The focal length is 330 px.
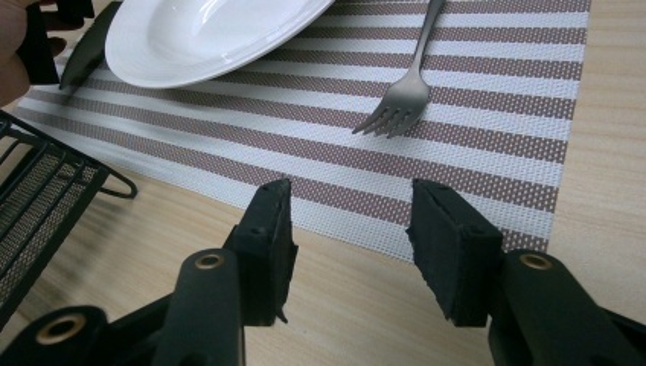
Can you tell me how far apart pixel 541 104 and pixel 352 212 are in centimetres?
9.9

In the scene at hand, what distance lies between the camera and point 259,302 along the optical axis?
0.243 feet

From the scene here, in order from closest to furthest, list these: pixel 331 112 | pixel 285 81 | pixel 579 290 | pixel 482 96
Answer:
pixel 579 290
pixel 482 96
pixel 331 112
pixel 285 81

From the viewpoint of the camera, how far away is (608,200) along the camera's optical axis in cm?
12.4

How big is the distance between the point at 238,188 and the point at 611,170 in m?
0.169

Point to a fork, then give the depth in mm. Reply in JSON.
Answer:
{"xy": [407, 92], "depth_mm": 174}

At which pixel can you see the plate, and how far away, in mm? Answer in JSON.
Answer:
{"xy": [206, 31], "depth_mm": 263}

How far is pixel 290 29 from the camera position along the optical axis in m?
0.180

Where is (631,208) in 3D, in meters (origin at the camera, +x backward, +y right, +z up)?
(-0.120, 0.113, -0.009)

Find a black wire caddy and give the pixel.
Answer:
(37, 200)

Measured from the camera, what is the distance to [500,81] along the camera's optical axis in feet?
0.533

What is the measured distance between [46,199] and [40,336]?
7.47 inches

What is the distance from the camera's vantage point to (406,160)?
0.520 feet

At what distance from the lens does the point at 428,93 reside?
0.170 m

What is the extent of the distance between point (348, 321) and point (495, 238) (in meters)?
0.083

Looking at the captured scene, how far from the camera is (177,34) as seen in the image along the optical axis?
26.7 cm

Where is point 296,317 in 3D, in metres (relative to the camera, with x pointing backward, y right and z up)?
(-0.141, -0.011, -0.058)

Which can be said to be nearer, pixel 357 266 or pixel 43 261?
pixel 357 266

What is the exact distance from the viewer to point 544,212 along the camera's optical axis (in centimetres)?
12.8

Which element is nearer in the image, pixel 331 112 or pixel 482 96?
pixel 482 96
